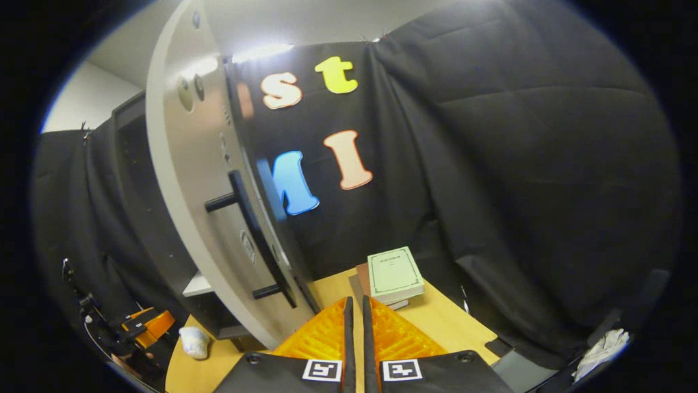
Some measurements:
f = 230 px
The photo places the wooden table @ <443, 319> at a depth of 539mm.
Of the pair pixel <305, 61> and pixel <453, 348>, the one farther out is pixel <305, 61>.
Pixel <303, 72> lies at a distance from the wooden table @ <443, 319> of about 1359mm.
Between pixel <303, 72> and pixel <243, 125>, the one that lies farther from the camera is pixel <303, 72>.
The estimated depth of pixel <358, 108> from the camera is 1055mm.
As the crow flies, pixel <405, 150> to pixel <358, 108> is 349mm.
